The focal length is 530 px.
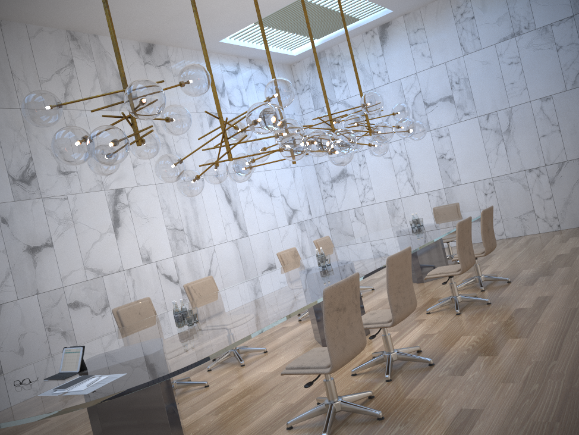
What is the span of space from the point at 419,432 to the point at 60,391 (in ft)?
7.15

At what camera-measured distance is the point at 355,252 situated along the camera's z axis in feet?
22.0

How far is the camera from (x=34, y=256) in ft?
22.9

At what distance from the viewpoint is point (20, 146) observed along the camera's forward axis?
23.3 ft

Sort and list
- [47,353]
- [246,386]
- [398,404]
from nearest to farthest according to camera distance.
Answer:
1. [398,404]
2. [246,386]
3. [47,353]

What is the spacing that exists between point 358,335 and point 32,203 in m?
5.24

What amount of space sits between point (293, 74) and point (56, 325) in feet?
27.1

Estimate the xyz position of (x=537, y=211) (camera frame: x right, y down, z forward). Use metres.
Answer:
(4.77, -0.11, 10.14)

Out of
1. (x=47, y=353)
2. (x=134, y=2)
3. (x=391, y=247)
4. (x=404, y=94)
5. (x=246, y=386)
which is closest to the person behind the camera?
(x=246, y=386)

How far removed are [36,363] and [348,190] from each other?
29.8ft

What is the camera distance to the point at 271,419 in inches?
162

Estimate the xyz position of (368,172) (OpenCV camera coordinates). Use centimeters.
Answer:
(181, -102, 1206)

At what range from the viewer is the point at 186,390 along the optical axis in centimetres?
543

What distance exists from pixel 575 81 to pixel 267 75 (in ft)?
20.5

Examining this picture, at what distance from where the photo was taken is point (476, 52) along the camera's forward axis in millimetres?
10344

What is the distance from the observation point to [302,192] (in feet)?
40.1

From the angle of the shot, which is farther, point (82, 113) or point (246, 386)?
point (82, 113)

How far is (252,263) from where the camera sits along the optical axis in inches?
409

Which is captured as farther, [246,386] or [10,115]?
[10,115]

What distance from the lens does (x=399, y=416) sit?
3.62 meters

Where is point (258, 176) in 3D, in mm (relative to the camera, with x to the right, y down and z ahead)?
(-642, -861, 11057)

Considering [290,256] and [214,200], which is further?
[214,200]

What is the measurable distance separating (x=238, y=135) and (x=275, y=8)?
4.40 meters
